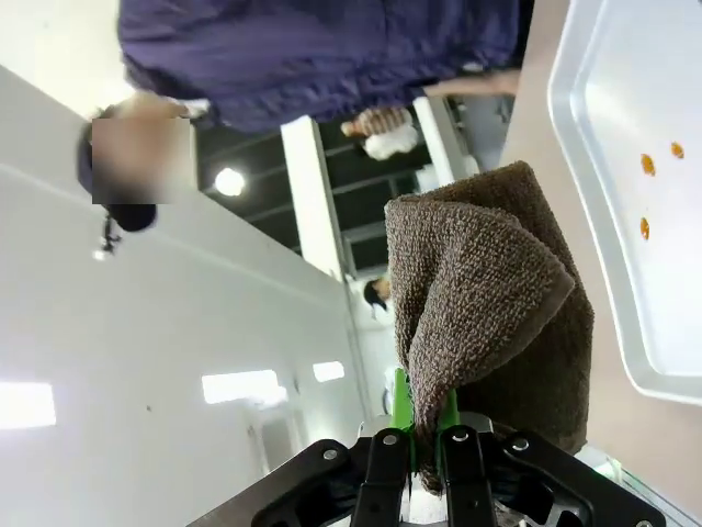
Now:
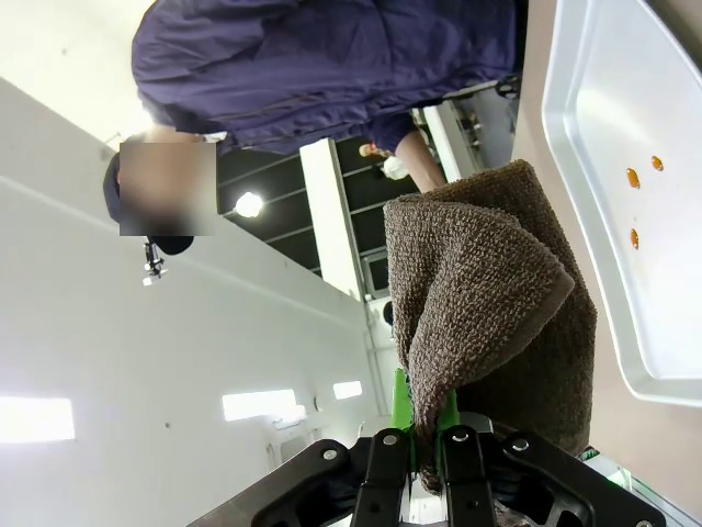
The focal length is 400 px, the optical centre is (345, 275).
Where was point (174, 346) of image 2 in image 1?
[154, 327]
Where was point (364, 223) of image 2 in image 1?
[346, 203]
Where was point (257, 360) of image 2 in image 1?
[237, 341]
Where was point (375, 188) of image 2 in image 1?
[357, 167]
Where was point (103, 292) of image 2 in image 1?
[82, 273]
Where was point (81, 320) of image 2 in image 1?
[60, 302]
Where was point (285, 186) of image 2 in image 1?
[267, 163]
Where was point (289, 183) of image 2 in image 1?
[270, 161]
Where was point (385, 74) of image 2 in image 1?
[379, 44]
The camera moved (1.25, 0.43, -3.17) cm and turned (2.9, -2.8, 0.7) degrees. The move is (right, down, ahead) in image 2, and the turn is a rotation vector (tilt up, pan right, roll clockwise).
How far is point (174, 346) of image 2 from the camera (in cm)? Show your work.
Match in image 1: (154, 327)
Lens distortion: too large to triangulate
Depth ≈ 221.3 cm
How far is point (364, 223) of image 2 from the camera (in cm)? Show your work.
Match in image 1: (346, 203)
Lens distortion: small
With the camera's turn undone = (346, 203) rotated by (-2.9, 2.8, -0.7) degrees = (365, 224)
Shift in x = 365 - 364 = 1 px, too small to triangulate
Depth ≈ 670.5 cm
